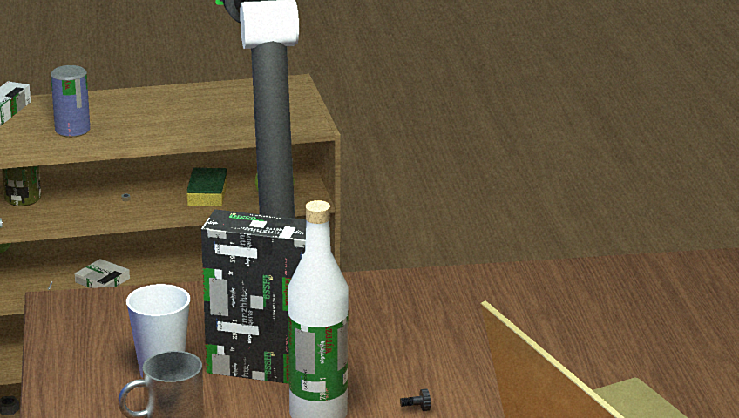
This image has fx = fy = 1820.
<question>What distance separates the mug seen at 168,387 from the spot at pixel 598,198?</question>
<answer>2.79 meters</answer>
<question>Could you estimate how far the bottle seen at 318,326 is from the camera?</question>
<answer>2.28 meters</answer>
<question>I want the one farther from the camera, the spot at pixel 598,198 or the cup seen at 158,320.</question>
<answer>The spot at pixel 598,198</answer>
